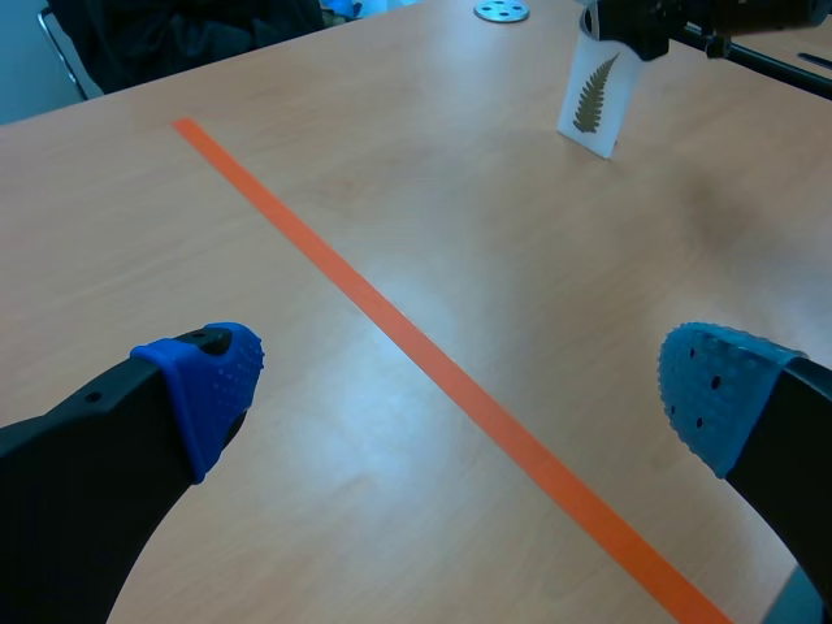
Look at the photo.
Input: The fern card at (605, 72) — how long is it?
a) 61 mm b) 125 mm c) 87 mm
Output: c
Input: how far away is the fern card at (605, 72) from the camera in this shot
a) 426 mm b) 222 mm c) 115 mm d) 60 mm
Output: a
